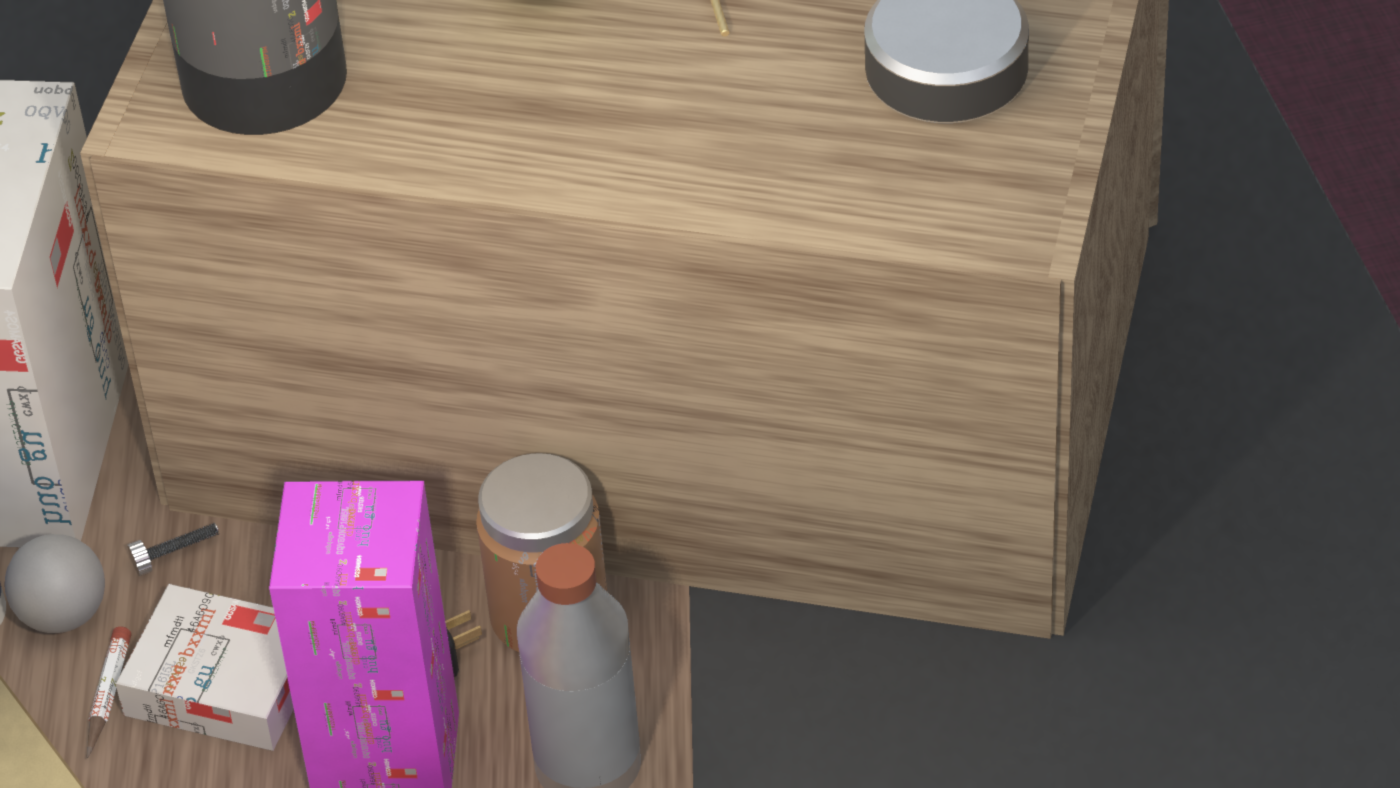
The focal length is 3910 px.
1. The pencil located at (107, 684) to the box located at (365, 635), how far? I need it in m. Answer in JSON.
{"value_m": 0.24}
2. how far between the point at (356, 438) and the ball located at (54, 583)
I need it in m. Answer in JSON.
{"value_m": 0.18}
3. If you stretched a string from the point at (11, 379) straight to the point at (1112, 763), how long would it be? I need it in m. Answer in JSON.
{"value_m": 0.63}
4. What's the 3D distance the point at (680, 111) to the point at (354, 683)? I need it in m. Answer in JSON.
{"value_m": 0.34}
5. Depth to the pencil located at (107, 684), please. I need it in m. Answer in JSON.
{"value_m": 2.14}
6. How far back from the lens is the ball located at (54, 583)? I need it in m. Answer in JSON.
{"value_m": 2.14}
